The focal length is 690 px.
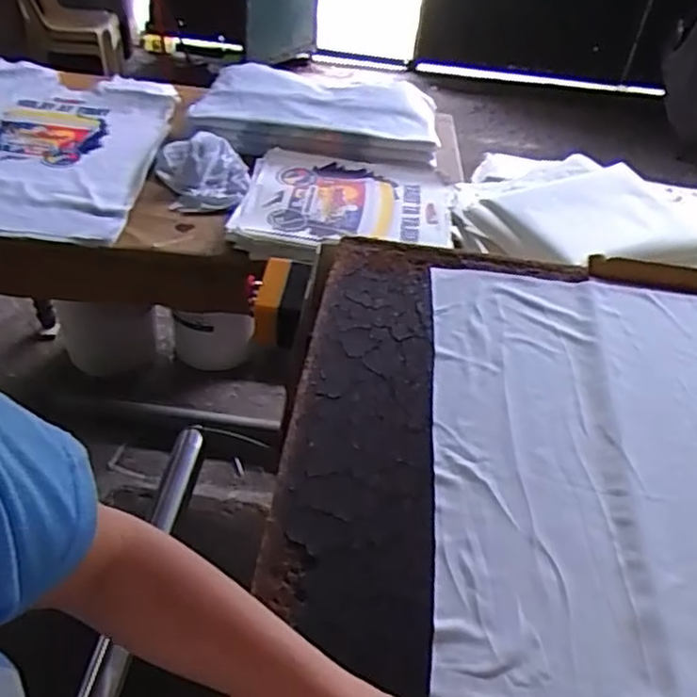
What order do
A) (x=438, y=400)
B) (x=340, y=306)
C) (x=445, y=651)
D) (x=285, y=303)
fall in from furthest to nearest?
1. (x=285, y=303)
2. (x=340, y=306)
3. (x=438, y=400)
4. (x=445, y=651)

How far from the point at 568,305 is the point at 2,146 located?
4.090 ft

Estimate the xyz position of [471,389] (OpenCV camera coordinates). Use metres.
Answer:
(0.134, 0.045, 0.753)

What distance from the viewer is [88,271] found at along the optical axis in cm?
126.0

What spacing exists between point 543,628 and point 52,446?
0.415 m

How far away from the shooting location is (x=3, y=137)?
1.516m

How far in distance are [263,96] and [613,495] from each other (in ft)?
4.228

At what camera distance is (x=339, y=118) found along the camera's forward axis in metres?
1.614

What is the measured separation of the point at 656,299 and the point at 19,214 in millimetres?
1101

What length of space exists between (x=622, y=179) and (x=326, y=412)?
3.065 ft

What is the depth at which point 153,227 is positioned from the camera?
127.6cm

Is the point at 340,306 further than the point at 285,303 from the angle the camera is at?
No

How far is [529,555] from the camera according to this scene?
0.609 m

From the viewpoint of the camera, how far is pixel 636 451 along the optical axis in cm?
69.6

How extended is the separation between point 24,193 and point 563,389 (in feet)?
3.573

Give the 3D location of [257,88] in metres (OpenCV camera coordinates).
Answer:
(-0.214, -0.613, 1.629)

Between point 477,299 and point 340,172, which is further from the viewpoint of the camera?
point 340,172

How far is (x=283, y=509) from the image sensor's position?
2.052 feet

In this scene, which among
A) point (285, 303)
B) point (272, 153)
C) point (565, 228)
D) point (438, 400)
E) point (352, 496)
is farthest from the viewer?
point (272, 153)

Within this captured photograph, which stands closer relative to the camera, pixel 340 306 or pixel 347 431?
pixel 347 431

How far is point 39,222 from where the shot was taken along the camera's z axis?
1.274m

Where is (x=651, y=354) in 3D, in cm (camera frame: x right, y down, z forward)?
(35.4, 0.7, 80.8)

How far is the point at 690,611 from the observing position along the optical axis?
1.888 ft
